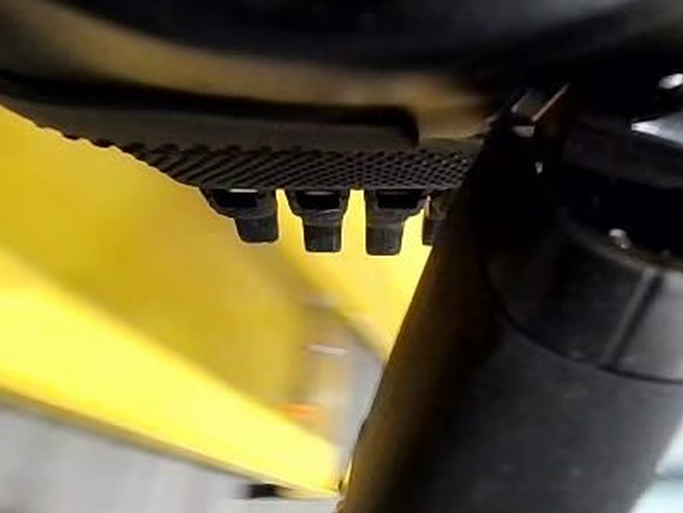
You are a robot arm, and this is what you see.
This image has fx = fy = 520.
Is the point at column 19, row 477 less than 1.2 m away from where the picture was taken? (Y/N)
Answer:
Y
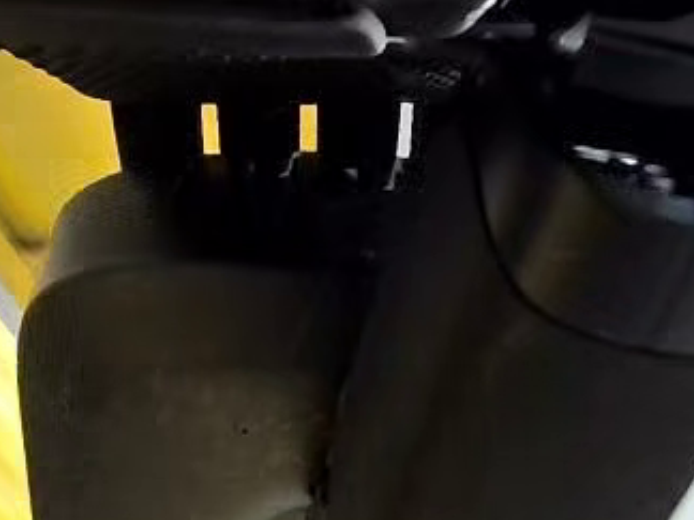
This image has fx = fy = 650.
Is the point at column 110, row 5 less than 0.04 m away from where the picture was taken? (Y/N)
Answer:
N
